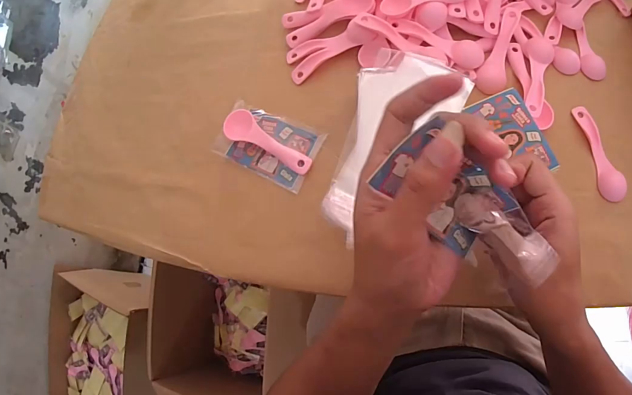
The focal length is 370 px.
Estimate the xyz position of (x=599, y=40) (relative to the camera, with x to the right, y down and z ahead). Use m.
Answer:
(0.340, -0.198, 0.328)

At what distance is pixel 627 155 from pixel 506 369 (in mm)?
286

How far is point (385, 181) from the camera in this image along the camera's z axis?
22.1cm

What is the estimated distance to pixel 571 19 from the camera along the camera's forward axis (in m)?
0.330

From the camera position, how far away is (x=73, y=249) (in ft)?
3.613

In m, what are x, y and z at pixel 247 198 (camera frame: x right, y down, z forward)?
(-0.073, 0.002, 0.391)

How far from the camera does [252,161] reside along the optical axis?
1.298 feet

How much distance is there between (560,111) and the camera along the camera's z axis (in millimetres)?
327

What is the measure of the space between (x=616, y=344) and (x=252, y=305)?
3.996ft

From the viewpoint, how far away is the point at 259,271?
376 millimetres

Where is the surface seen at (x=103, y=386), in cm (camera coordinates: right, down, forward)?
(-75.1, 61.6, 97.2)

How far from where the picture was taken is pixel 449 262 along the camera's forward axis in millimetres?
235

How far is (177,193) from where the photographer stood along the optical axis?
42.0 centimetres

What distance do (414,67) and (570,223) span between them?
217 millimetres

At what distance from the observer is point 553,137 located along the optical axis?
32.6 cm
